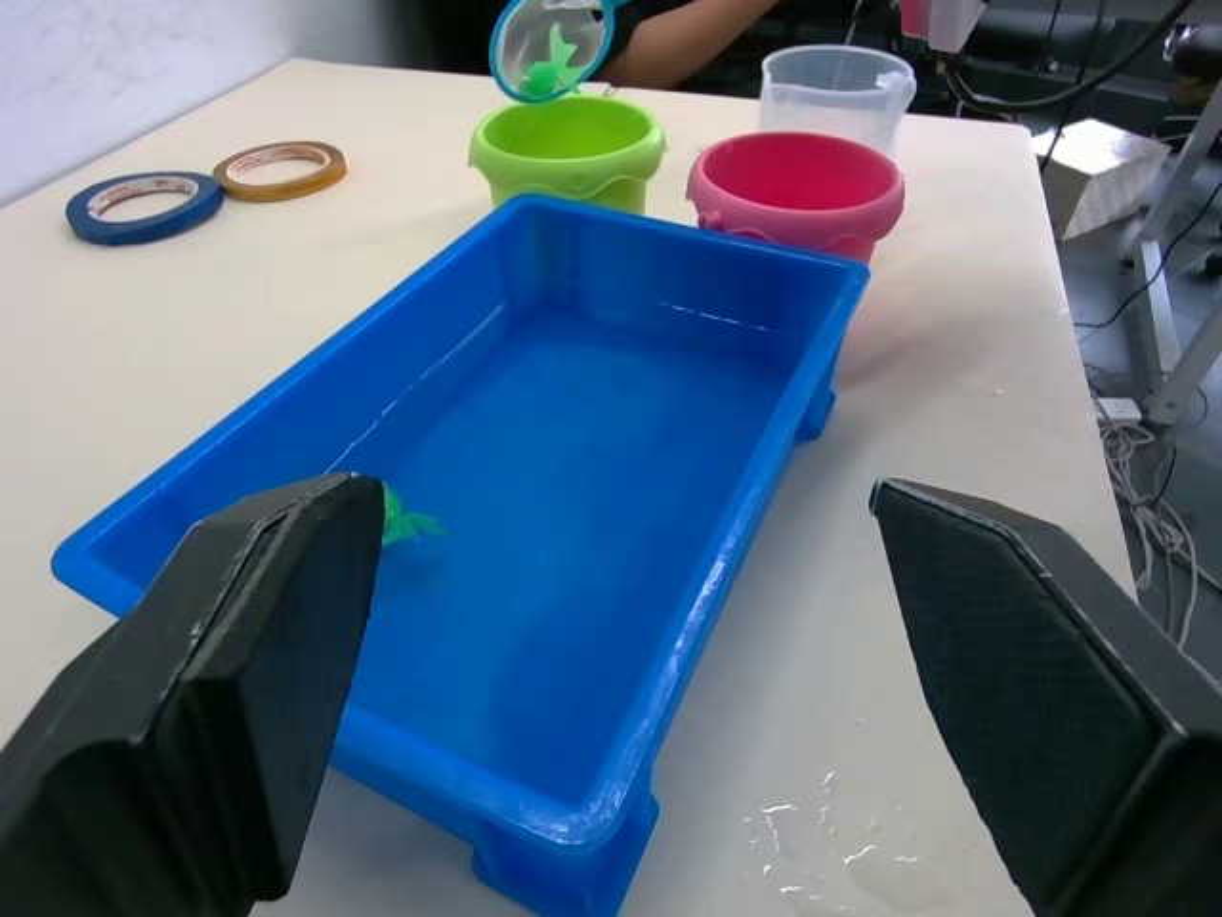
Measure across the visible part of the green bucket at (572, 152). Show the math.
Actual span ≈ 10.0 cm
Endpoints: (472, 147), (661, 157)
Span in pixels = √((661 − 472)² + (157 − 147)²) = 189 px
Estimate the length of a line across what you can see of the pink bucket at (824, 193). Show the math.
Actual span ≈ 10.1 cm
Endpoints: (694, 166), (901, 210)
Span in pixels = √((901 − 694)² + (210 − 166)²) = 212 px
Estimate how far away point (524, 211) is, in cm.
37.0
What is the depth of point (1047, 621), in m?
0.066
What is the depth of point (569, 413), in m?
0.345
